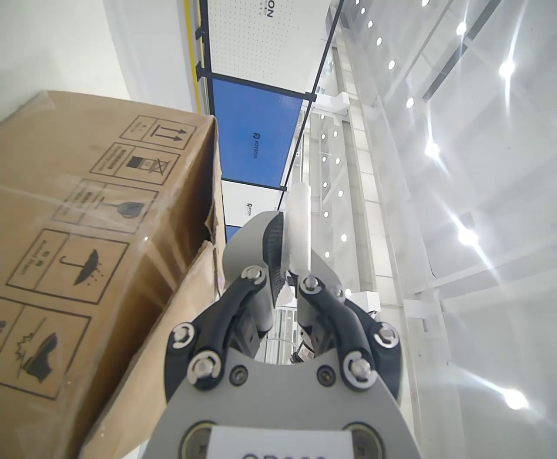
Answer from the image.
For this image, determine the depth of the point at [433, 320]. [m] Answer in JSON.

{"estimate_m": 6.971}

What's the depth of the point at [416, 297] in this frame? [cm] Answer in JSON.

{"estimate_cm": 777.4}

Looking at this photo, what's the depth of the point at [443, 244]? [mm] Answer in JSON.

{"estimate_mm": 7170}

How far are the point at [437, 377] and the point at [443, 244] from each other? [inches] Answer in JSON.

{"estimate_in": 172.1}

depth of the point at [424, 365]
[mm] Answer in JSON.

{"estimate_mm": 6760}

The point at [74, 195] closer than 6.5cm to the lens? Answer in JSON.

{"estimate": false}

